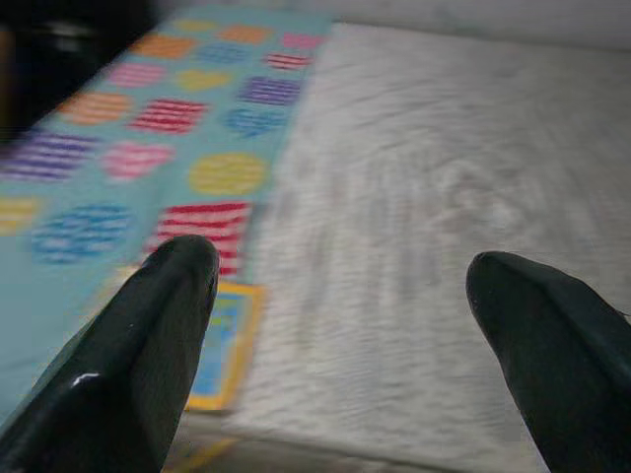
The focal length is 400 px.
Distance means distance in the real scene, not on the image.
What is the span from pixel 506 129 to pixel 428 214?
374mm

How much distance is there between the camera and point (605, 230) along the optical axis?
2.096 feet

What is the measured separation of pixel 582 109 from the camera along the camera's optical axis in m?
0.956

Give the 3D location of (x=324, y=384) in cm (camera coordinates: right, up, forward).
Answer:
(0.8, -15.8, 43.3)

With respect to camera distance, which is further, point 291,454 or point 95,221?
point 95,221

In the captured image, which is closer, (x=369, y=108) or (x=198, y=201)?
(x=198, y=201)

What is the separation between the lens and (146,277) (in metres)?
0.078

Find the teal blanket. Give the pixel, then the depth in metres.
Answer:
(117, 168), 0.692 metres

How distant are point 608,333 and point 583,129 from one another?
101.9 cm

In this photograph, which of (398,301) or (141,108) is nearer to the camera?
(398,301)

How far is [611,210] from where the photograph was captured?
67.7 centimetres

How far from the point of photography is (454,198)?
0.676 metres

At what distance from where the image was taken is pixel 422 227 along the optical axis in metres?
0.621

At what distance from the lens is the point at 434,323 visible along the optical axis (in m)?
0.494

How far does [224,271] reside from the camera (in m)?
0.533

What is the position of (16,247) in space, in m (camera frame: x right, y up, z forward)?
(-0.414, -0.012, 0.551)

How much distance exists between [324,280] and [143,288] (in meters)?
0.467

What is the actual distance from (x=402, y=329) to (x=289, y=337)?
0.450 ft
